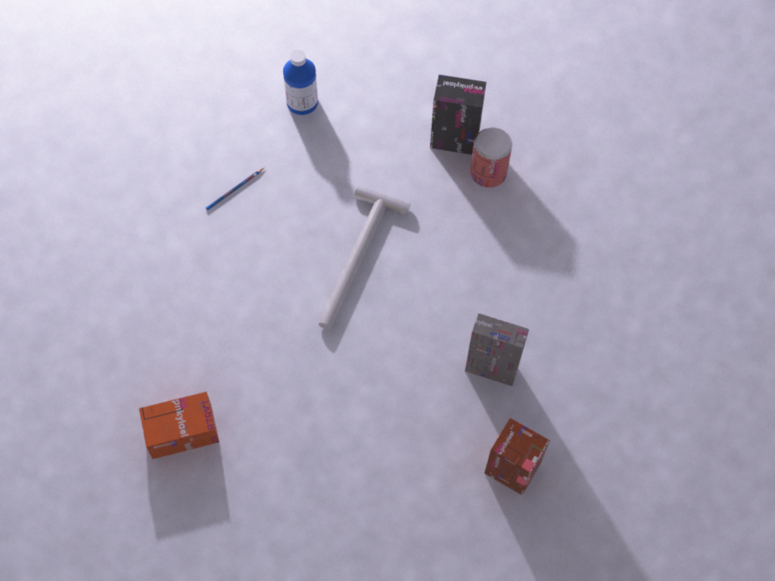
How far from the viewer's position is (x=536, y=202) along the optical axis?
228.1 centimetres

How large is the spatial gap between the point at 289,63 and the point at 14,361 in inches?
30.61

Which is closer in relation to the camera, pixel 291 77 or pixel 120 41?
pixel 291 77

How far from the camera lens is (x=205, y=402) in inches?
79.23

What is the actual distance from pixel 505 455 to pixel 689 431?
38.1cm

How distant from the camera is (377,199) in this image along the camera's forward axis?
225.2 cm

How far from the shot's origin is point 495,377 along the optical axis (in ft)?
6.867

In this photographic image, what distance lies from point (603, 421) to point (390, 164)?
0.671 metres

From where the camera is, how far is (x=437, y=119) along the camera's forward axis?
2.243 m

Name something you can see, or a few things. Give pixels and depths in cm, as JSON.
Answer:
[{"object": "can", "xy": [490, 157], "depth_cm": 219.9}, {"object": "box", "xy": [456, 113], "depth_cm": 221.6}]

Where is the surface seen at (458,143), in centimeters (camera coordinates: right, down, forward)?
(14.2, -29.5, 230.2)

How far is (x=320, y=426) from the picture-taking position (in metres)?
2.063

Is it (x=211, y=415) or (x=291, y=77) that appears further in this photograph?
(x=291, y=77)

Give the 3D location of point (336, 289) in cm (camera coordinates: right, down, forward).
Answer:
(-9.6, -0.2, 216.2)

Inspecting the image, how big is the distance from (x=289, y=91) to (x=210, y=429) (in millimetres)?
726

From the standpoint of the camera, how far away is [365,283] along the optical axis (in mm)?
2195

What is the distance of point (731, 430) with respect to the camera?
2067 millimetres
